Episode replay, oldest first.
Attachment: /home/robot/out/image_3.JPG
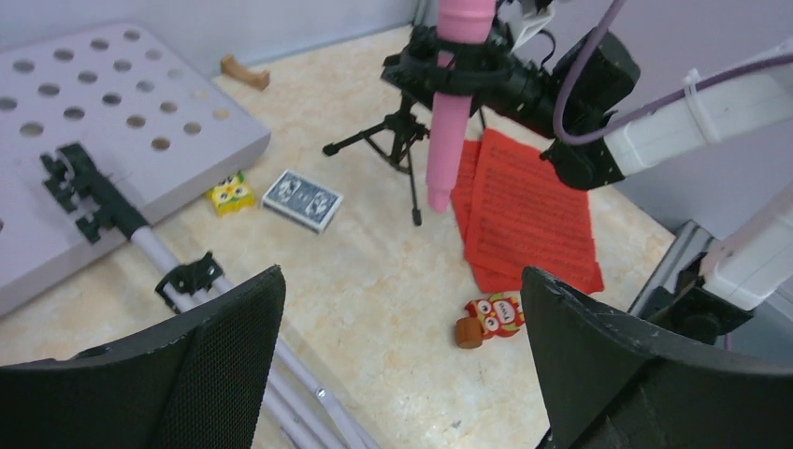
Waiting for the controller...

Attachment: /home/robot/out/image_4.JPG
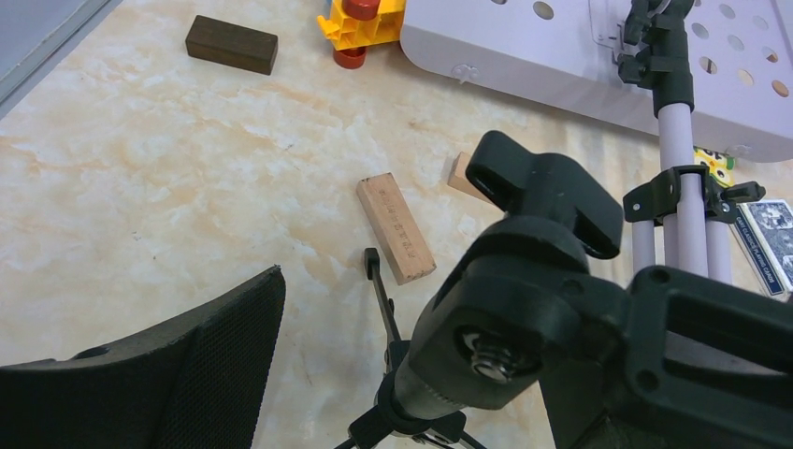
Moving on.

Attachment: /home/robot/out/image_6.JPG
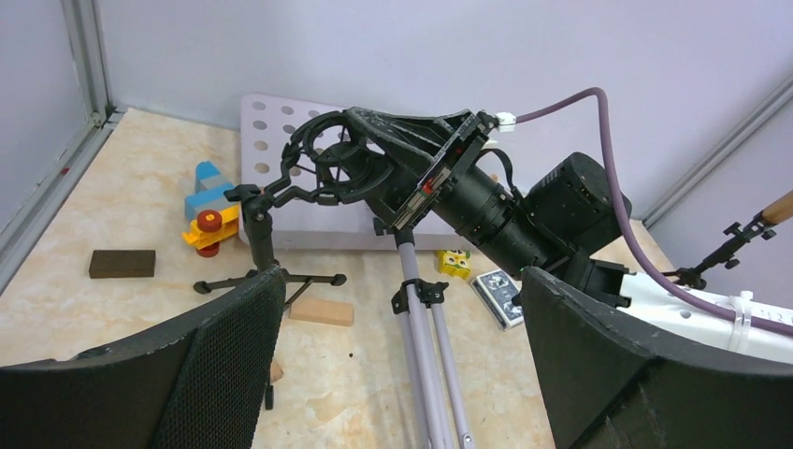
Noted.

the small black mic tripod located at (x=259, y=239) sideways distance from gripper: left by 12.4 centimetres
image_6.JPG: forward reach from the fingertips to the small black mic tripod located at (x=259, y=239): 13.3 centimetres
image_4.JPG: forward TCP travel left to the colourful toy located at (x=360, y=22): 23.1 centimetres
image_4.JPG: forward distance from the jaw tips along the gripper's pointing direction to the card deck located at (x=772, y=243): 13.6 centimetres
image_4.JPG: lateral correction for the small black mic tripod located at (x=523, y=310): right by 2.2 centimetres
